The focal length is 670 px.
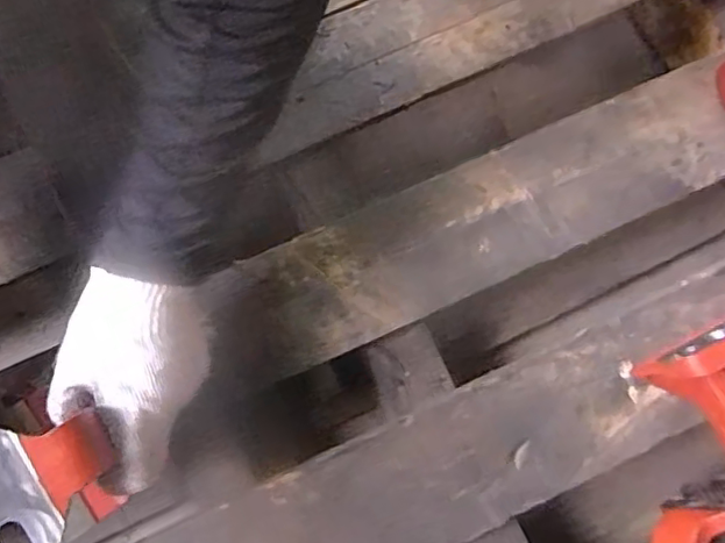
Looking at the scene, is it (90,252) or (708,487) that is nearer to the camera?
(90,252)

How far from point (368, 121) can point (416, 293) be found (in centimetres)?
14.9

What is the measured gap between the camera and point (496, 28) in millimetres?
603

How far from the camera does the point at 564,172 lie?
59.8cm

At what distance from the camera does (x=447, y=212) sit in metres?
0.57

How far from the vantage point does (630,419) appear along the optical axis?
0.58 metres

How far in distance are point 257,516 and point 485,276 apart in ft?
0.85

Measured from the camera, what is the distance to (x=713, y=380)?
57.7 centimetres

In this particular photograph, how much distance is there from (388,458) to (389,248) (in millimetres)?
164

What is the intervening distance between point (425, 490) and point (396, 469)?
25 mm

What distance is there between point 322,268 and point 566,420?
8.67 inches

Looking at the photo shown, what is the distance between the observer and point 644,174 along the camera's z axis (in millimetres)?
607

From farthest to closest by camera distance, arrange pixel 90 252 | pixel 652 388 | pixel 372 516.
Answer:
pixel 652 388 > pixel 372 516 > pixel 90 252

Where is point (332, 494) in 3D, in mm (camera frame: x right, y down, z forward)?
(-28, 170, 530)

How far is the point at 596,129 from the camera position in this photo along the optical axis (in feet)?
1.99

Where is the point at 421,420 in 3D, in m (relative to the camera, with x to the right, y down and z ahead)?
(0.040, 0.114, 0.549)

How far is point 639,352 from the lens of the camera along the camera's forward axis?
0.59 meters

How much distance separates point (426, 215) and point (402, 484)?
211 mm

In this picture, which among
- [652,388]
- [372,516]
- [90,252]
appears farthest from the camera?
[652,388]

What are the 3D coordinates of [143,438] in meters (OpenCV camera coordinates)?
(-0.128, 0.097, 0.376)

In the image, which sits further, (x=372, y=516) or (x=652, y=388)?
(x=652, y=388)

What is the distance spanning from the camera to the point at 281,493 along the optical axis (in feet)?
1.68

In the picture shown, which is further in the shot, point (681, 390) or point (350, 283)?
point (681, 390)
